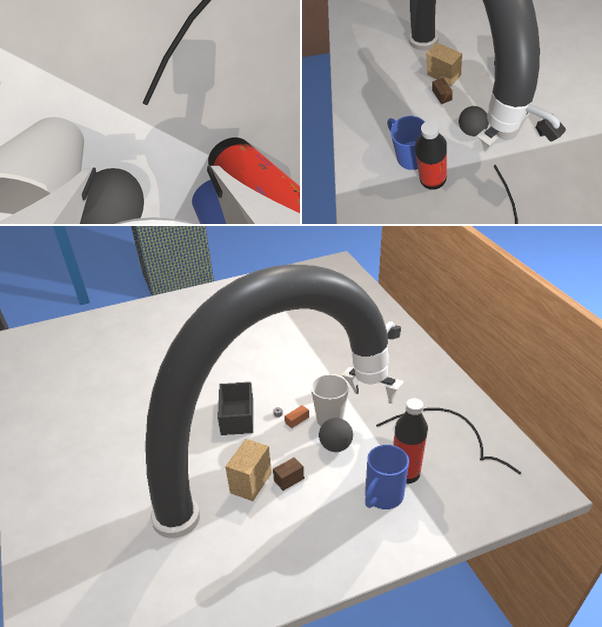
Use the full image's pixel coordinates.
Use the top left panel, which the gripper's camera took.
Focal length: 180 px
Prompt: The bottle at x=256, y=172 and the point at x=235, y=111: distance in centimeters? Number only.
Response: 7.2

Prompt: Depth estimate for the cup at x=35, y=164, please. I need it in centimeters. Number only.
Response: 11.1

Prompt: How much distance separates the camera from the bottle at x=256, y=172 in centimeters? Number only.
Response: 17.6

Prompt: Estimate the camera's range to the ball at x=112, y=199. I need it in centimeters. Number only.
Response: 16.8

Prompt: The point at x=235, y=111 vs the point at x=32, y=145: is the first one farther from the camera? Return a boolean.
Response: True

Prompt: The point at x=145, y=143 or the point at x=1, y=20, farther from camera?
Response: point at x=145, y=143

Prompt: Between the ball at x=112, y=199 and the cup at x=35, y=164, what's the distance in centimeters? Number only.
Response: 8.2

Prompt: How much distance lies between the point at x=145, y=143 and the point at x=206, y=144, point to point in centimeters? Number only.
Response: 7.8

